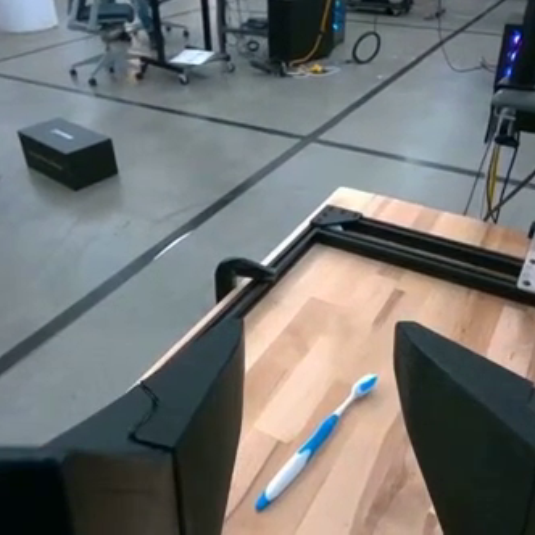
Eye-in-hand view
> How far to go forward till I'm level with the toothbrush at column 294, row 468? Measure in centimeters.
27 cm
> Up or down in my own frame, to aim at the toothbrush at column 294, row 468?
down
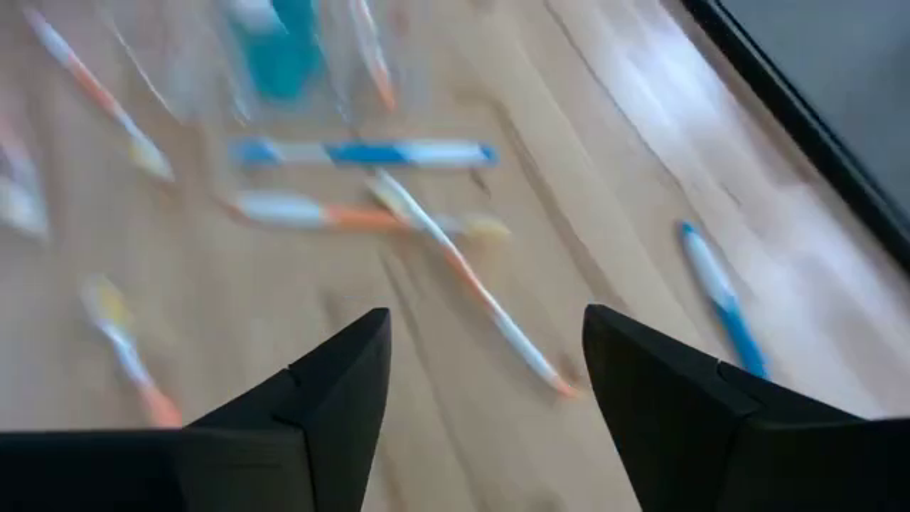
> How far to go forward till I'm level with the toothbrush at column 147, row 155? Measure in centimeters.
21 cm
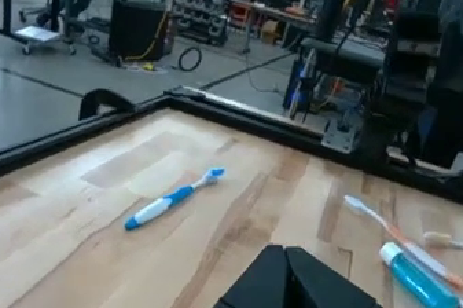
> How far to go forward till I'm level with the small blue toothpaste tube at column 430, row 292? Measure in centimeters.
20 cm
